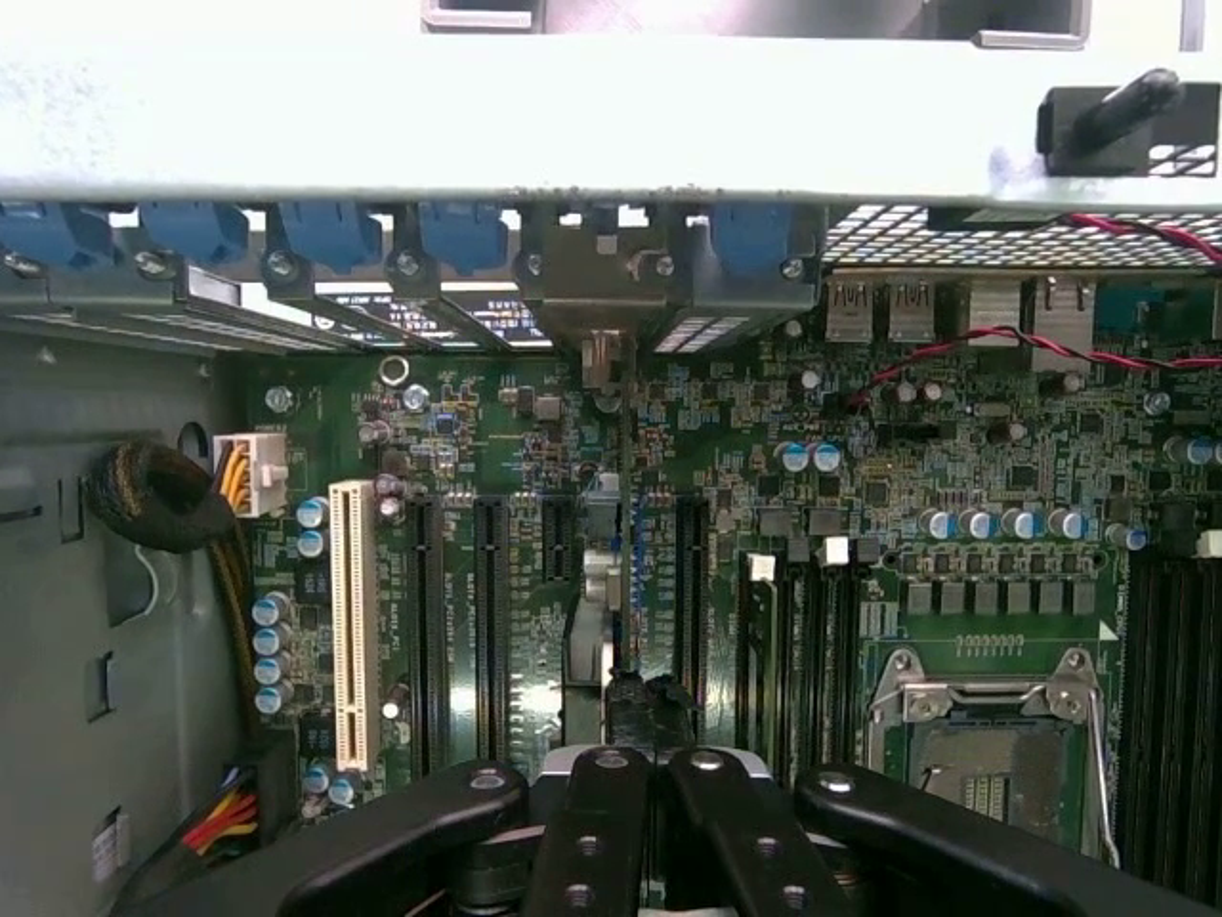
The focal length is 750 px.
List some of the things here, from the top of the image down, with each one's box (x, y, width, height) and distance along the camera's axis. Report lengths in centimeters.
blue plastic clip: [418, 203, 90, 74]; 10.8 cm
blue plastic clip: [0, 203, 115, 68]; 10.7 cm
blue plastic clip: [139, 203, 109, 63]; 10.8 cm
blue plastic clip: [279, 203, 103, 70]; 10.7 cm
blue plastic clip: [710, 203, 82, 74]; 10.8 cm
green motherboard: [242, 321, 980, 533]; 23.4 cm
white power connector: [212, 432, 76, 86]; 21.3 cm
black cable bundle: [86, 439, 151, 115]; 17.2 cm
blue and silver capacitor: [808, 441, 34, 33]; 22.9 cm
white PCI slot: [328, 481, 52, 291]; 22.0 cm
black memory slot: [672, 495, 36, 246]; 23.2 cm
black memory slot: [540, 495, 35, 88]; 23.1 cm
black memory slot: [474, 497, 36, 263]; 23.2 cm
black memory slot: [405, 497, 46, 279]; 23.4 cm
blue and silver capacitor: [296, 497, 32, 32]; 22.6 cm
blue and silver capacitor: [296, 529, 31, 31]; 22.6 cm
blue and silver capacitor: [250, 590, 42, 37]; 22.8 cm
blue and silver capacitor: [252, 623, 40, 32]; 22.8 cm
blue and silver capacitor: [254, 651, 36, 35]; 22.8 cm
blue and silver capacitor: [254, 682, 40, 34]; 22.9 cm

